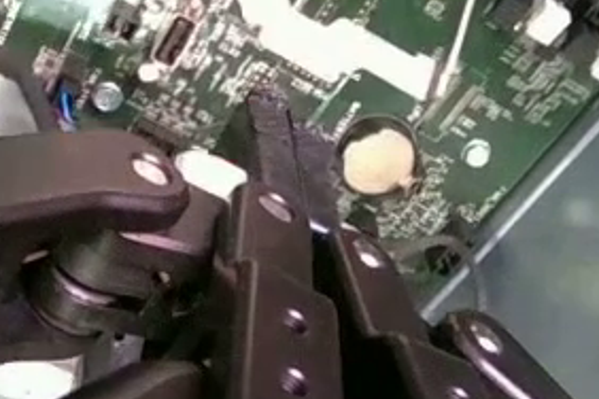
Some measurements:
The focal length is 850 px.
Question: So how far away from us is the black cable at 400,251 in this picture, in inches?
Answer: 9.6

